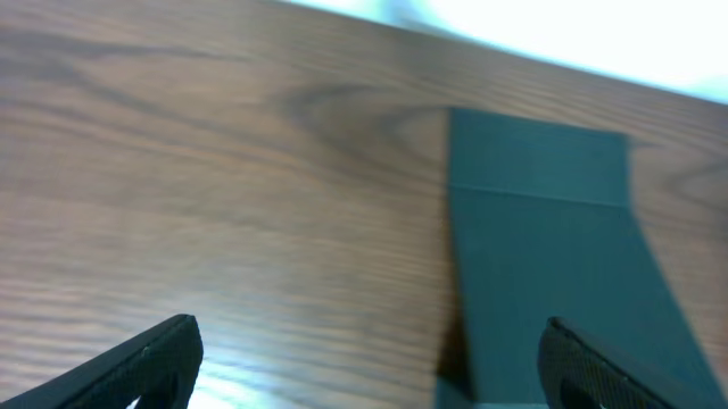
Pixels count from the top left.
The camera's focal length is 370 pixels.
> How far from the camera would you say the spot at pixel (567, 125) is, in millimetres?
I'd say 375 mm.
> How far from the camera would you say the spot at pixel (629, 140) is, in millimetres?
I'd say 386 mm.
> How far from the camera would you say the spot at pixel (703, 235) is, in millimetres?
I'd say 384 mm.
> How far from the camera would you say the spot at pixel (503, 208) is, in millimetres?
I'd say 347 mm.
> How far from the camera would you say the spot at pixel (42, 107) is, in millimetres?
I'd say 291 mm.
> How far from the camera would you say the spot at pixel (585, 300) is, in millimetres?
I'd say 336 mm.
